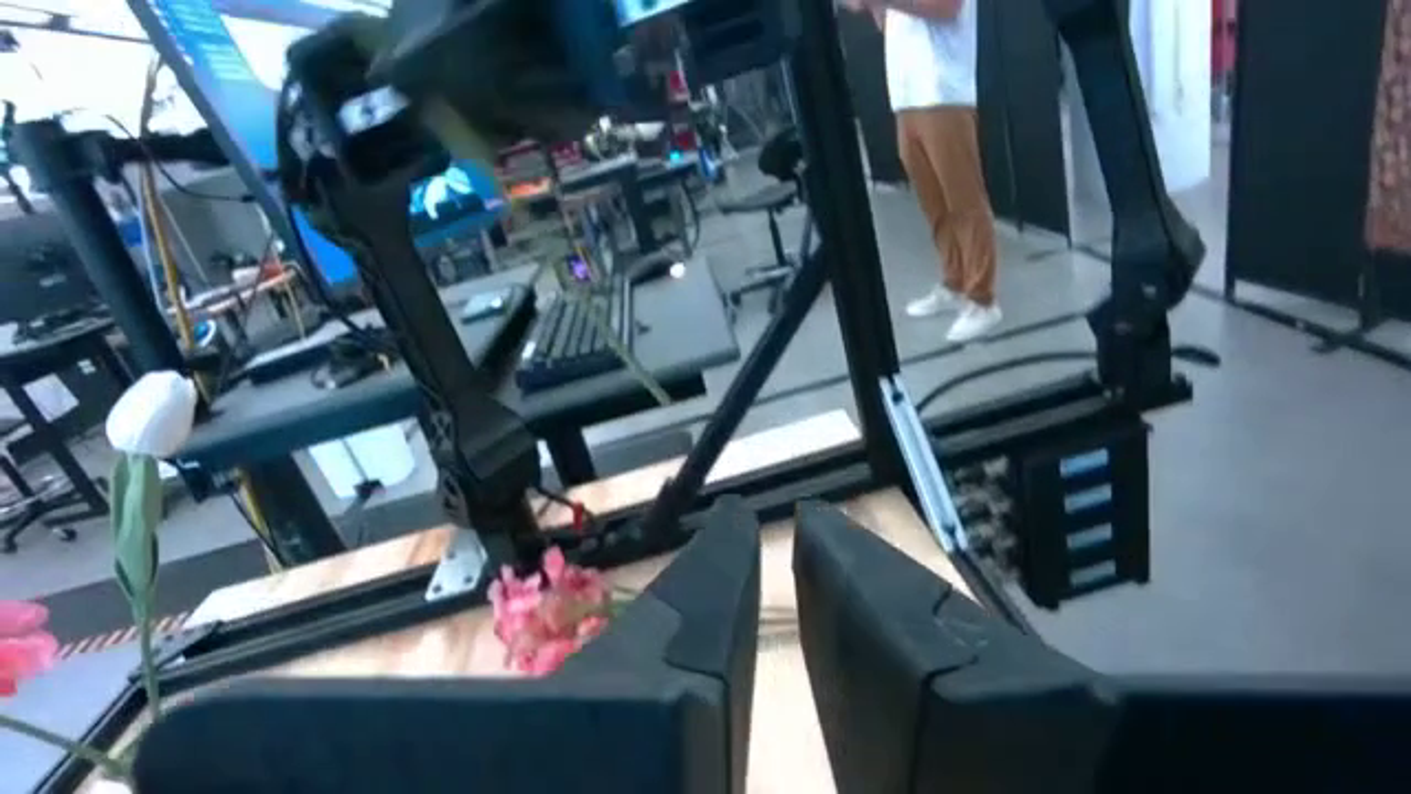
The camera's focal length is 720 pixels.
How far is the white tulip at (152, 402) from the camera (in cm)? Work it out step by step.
Actual size ≈ 4.4 cm
Opposite edges: (143, 452), (159, 372)
Size in the image = √((159 − 143)² + (452 − 372)²) = 82 px
Distance from the camera = focal length × actual size / size in the image = 720 × 4.4 / 82 = 38.6 cm
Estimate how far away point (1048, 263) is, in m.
3.437
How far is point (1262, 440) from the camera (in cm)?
183.8
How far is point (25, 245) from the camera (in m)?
3.032
